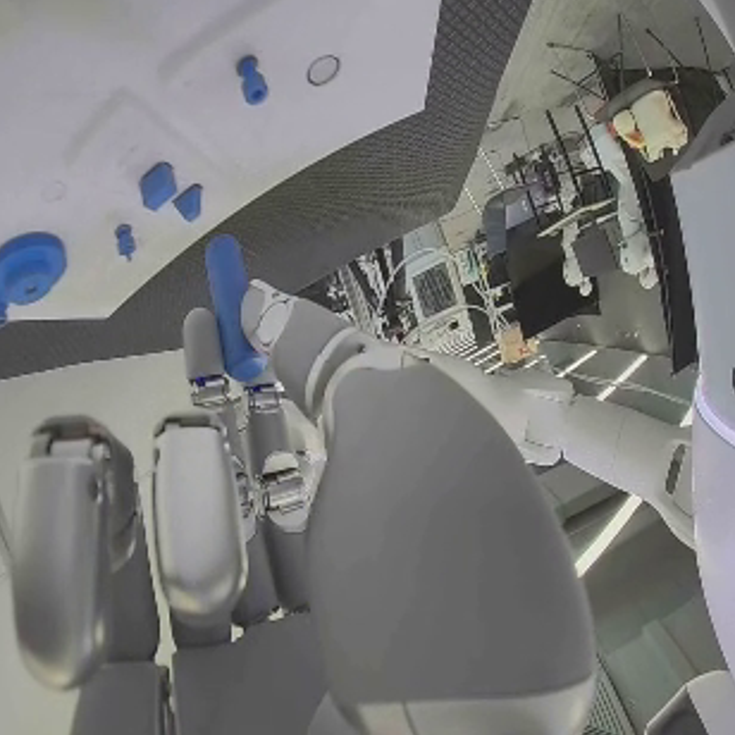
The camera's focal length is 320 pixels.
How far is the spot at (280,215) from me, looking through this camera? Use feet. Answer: 1 ft from the camera.
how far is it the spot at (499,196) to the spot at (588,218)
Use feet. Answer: Approximately 3 ft.
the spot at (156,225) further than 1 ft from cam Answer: no
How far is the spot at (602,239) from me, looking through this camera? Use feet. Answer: Somewhere near 7 ft.
